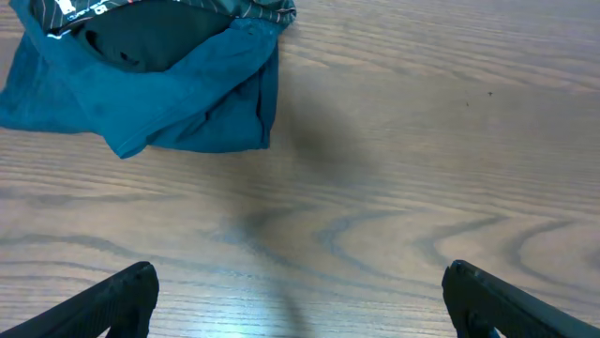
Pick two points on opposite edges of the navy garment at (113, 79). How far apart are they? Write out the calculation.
Real span ≈ 31.0 cm
Opposite edges: (7, 79), (277, 79)
Span in pixels = 277 - 7 = 270 px
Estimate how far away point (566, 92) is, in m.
0.406
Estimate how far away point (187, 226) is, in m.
0.317
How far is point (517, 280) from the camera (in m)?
0.325
